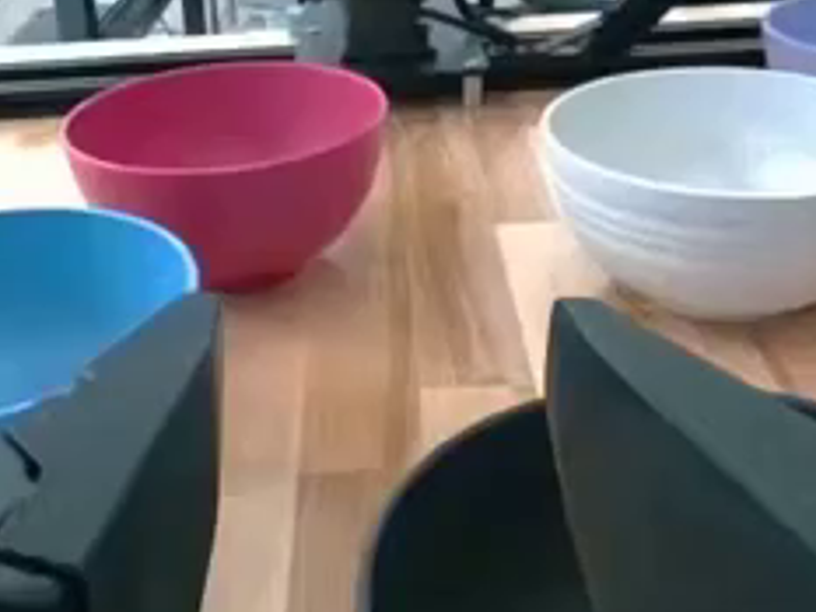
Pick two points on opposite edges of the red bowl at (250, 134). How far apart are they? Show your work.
Real span: about 12.7 cm
Opposite edges: (78, 176), (372, 176)
Apparent span = 372 - 78 = 294 px
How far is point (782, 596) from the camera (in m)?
0.07
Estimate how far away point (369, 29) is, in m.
0.76
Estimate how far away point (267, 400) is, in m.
0.44
